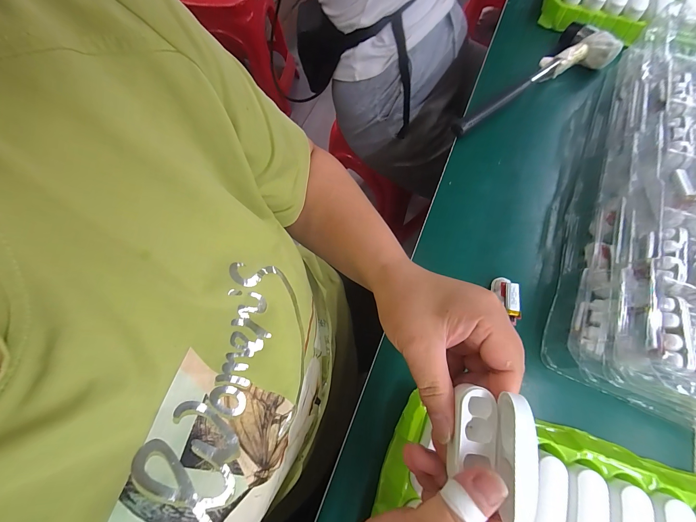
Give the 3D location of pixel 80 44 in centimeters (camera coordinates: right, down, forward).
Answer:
(-11.3, -9.1, 12.4)

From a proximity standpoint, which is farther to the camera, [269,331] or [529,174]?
[529,174]

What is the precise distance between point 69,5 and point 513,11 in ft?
2.05

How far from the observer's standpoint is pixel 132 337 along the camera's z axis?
151 mm

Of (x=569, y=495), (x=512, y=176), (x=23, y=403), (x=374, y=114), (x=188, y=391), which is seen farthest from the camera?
(x=374, y=114)

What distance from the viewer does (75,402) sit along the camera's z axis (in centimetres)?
13.7

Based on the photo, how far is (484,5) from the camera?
4.237ft

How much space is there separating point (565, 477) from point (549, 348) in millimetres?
108

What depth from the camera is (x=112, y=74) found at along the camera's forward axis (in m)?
0.13

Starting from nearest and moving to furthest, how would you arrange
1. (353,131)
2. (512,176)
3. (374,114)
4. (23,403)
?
1. (23,403)
2. (512,176)
3. (374,114)
4. (353,131)

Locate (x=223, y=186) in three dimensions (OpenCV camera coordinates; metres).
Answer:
(-0.079, -0.047, 0.185)

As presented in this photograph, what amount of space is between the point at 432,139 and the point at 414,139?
3.3 centimetres

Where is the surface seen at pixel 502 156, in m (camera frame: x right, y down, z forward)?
(0.207, -0.140, 0.394)

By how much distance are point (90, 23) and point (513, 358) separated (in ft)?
0.89

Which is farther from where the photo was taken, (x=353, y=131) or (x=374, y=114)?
(x=353, y=131)

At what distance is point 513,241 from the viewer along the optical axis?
1.155ft

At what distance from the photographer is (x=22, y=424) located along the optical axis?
0.415 ft

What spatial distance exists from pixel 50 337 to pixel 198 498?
11.7 centimetres

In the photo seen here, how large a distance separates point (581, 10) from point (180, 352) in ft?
2.17

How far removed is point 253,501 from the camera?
18.8cm

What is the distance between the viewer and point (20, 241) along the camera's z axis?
0.385ft

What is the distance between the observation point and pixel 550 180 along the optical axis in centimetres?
38.1
